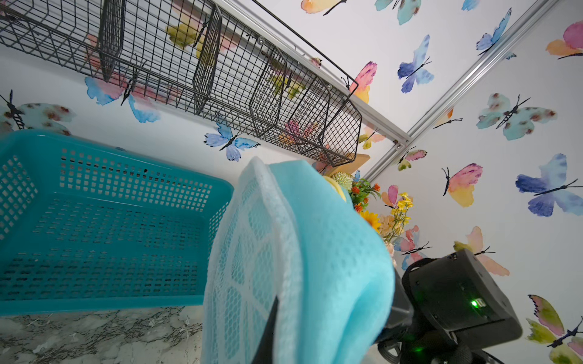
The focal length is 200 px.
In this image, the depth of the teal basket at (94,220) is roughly 0.381m.
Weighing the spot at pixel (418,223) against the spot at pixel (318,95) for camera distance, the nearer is the spot at pixel (318,95).
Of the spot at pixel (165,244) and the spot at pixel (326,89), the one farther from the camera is the spot at pixel (326,89).
